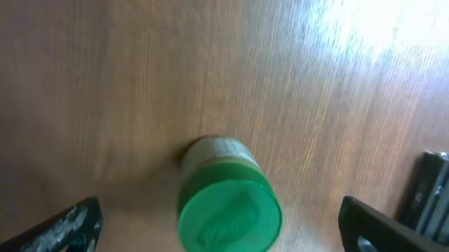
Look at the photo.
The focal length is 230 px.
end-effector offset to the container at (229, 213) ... right 0.4 cm, down 3.4 cm and forward 3.1 cm
